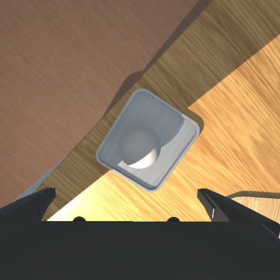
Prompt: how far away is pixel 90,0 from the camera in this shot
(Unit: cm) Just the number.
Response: 99.8

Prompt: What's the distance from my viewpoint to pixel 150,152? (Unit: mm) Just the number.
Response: 239

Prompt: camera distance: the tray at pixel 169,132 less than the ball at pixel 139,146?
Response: No

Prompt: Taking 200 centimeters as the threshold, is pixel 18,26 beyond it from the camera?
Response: No

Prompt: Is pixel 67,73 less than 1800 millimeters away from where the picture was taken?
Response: Yes

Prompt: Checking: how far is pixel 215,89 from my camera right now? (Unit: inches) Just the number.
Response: 11.6

